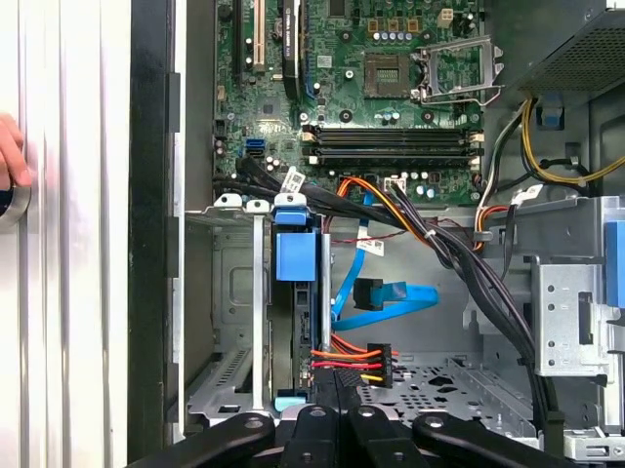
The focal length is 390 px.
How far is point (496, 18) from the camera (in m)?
0.339
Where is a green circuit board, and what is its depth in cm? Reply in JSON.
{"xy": [342, 43], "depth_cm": 35.9}
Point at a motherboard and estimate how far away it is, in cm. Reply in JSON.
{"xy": [319, 77], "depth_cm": 35.8}
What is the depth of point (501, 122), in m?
0.365
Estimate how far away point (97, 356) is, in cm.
37.3
